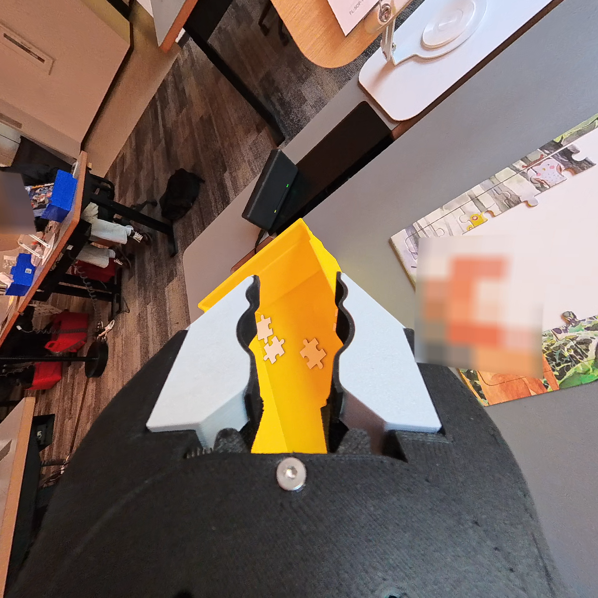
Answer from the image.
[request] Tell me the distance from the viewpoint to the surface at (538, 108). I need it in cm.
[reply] Approximately 26.8 cm
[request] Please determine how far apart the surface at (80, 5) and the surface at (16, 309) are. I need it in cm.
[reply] Approximately 554.0 cm
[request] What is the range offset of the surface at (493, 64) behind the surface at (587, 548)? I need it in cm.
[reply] Approximately 11.2 cm
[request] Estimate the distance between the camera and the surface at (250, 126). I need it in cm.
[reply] Approximately 192.8 cm
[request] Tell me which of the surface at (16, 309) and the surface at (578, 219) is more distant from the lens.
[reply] The surface at (16, 309)
